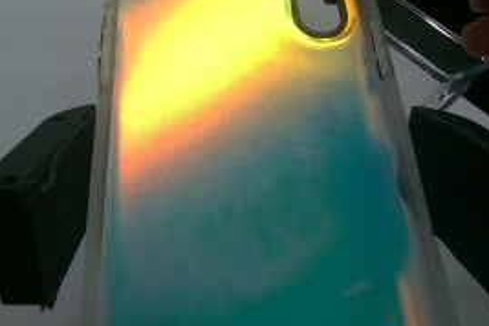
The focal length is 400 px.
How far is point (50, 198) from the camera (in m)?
0.070
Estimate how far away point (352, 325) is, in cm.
7.5
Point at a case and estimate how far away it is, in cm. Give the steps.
Location: (253, 152)
Edges: (96, 133), (407, 133)
Span in the image = 407 - 96 = 311 px
Physical span ≈ 6.9 cm
Distance = focal length * physical span / span in the image = 400 * 6.9 / 311 = 8.9 cm
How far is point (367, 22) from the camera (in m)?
0.097
